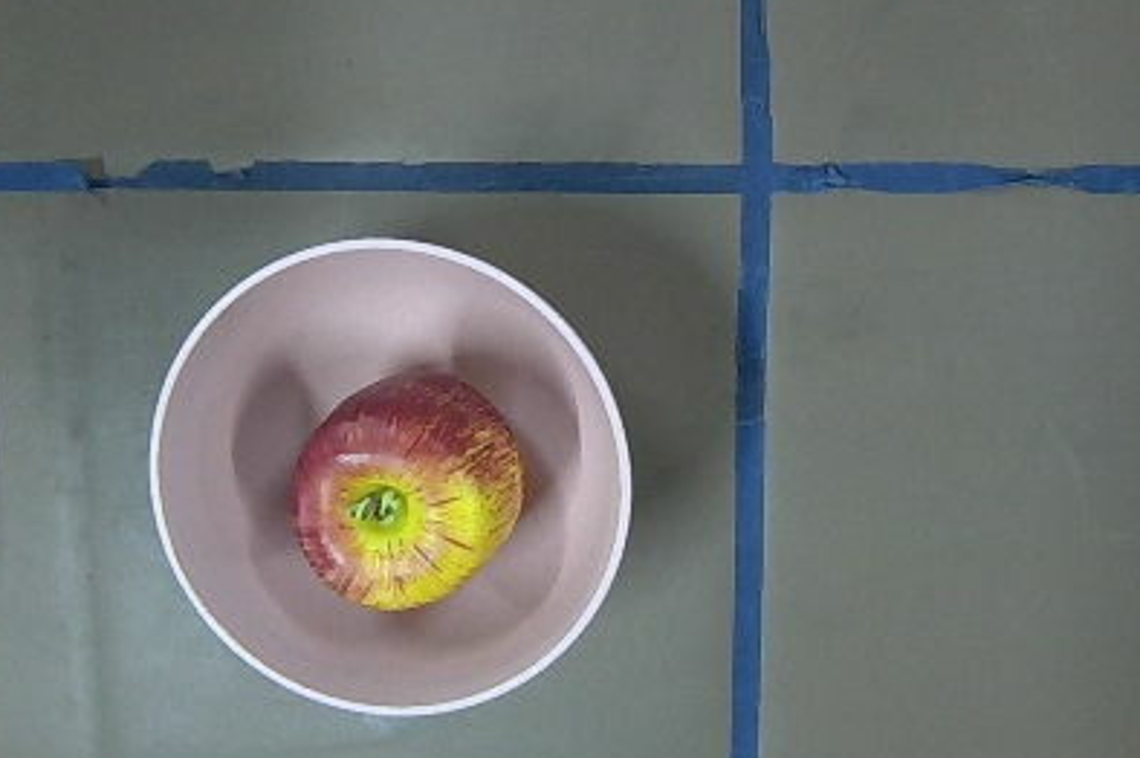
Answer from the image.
Any idea how wide the apple is? Give it in mm. Leave out the unit.
74

From where this photo was taken, how far away is the apple? Give it in mm. Leave out the unit.
403

